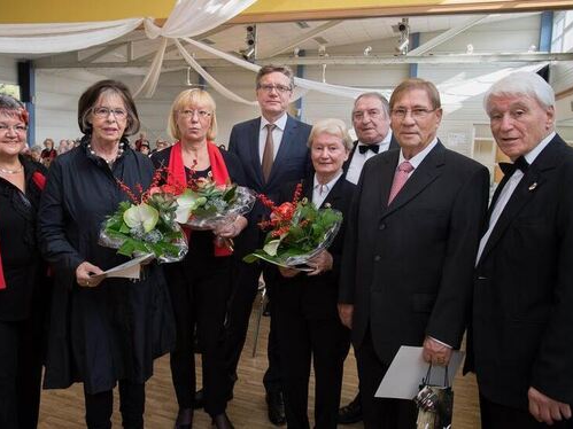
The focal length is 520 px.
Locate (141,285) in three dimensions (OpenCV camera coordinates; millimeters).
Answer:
(-583, 285, 2064)

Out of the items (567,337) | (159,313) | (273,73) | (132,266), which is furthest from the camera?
(273,73)

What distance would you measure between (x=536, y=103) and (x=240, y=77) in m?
16.2

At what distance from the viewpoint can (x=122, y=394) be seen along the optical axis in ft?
7.15

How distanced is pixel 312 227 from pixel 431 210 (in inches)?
17.9

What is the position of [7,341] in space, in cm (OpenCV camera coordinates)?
(-110, 50, 201)

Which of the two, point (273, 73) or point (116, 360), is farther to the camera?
point (273, 73)

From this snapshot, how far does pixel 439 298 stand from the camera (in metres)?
1.70

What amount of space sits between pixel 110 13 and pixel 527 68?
949 cm

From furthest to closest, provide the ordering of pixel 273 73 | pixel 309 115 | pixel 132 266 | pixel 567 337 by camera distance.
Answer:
pixel 309 115 → pixel 273 73 → pixel 132 266 → pixel 567 337

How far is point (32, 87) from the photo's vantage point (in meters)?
14.7

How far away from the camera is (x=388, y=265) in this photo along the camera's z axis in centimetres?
182

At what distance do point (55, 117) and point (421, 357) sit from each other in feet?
53.4

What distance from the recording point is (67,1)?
557cm

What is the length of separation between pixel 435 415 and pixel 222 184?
1315 mm

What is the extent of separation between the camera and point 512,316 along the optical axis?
1497mm

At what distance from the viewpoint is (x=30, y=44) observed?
4.95 meters

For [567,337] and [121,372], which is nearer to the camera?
[567,337]

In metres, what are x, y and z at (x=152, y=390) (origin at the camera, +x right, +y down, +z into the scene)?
(-0.84, 1.11, 3.22)

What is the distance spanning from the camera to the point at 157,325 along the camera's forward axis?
213 cm

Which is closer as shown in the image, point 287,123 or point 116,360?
point 116,360

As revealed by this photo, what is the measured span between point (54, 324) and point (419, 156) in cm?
153

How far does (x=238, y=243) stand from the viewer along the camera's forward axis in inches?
103
